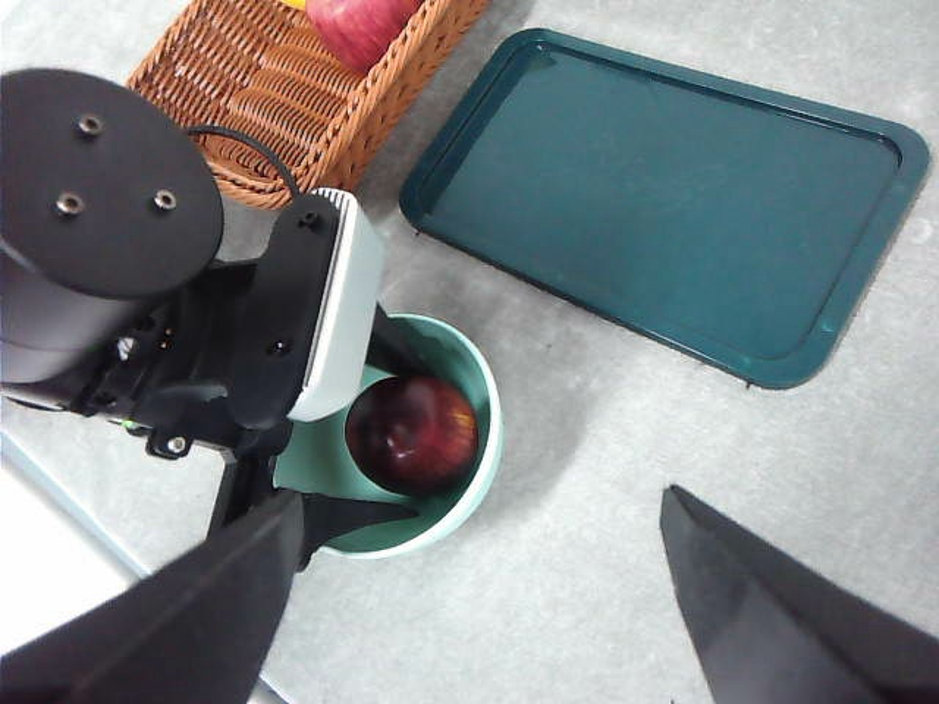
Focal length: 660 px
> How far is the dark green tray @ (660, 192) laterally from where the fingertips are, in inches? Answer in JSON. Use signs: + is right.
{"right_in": 4}
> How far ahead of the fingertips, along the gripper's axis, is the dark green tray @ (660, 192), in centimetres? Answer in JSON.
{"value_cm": 28}
